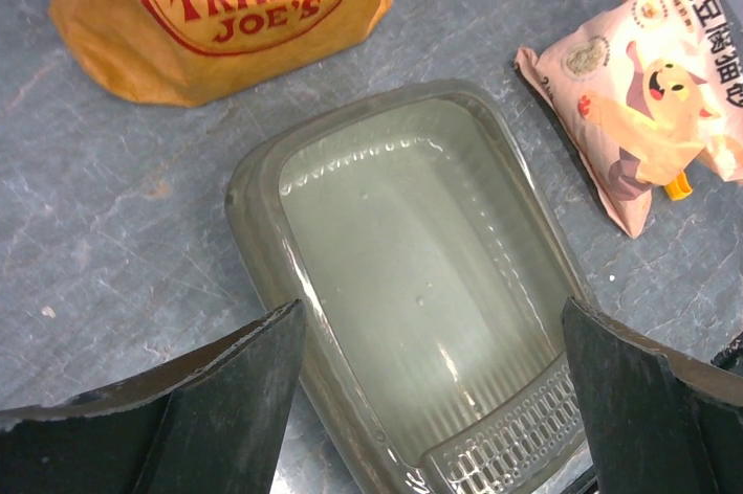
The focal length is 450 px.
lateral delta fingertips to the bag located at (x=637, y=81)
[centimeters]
right: 20.6 centimeters
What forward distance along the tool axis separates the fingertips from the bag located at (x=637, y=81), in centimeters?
34.9 centimeters
